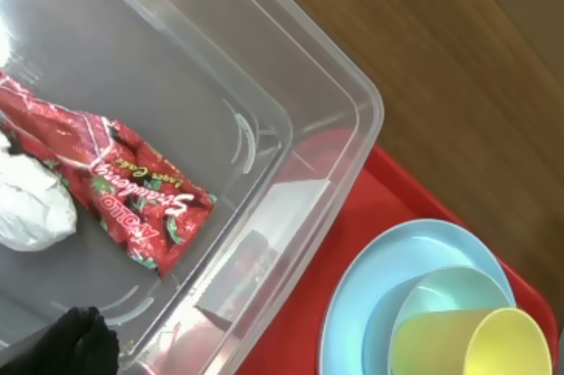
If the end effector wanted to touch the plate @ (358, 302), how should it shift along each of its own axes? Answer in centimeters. right by 0.2 centimeters, then down by 17.1 centimeters, then forward by 19.7 centimeters
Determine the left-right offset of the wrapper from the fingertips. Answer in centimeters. left by 13.7 centimeters
